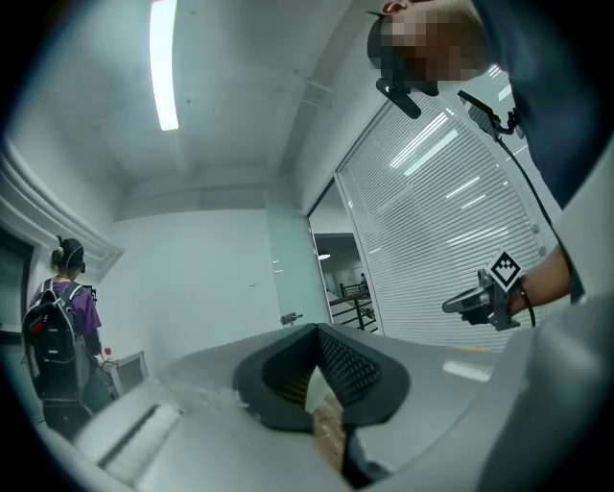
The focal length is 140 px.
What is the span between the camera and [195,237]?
1.60m

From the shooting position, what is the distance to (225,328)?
1.43m

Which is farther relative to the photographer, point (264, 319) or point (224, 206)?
point (224, 206)

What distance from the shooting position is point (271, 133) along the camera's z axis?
1.75 metres

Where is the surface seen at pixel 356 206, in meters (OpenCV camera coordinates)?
(0.436, -0.380, 1.261)

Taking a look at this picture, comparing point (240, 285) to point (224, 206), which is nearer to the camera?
point (240, 285)

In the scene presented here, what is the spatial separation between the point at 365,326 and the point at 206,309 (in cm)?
258.1

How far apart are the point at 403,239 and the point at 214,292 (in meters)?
1.97

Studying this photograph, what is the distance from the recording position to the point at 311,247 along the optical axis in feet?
6.80

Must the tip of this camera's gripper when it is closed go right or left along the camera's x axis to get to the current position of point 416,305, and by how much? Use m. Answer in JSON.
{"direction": "right", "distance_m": 0.713}

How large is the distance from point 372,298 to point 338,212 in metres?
2.03

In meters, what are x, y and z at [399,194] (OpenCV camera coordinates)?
(0.631, -0.369, 0.877)

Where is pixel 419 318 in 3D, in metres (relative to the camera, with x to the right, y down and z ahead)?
(0.740, 0.474, 0.769)

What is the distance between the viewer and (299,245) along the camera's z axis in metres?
1.91

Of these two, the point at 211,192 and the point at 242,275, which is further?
the point at 211,192

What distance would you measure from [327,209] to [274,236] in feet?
4.88

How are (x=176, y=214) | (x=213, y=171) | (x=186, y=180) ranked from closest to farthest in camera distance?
(x=176, y=214)
(x=186, y=180)
(x=213, y=171)

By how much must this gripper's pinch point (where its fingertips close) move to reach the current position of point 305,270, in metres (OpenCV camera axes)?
(-0.049, 0.241, 1.717)

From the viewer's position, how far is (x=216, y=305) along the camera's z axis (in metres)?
1.47

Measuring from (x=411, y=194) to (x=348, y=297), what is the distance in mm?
1993

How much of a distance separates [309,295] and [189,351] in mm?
1606

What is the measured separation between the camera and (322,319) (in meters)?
1.77

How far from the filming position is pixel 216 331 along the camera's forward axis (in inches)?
54.02

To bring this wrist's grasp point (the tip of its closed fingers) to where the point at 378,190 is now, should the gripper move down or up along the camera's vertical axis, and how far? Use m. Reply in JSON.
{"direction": "up", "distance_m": 0.501}

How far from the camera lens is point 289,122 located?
1.57 m

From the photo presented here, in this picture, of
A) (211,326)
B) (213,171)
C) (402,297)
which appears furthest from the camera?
(213,171)

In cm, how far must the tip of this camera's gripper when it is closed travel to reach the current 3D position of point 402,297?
107.5
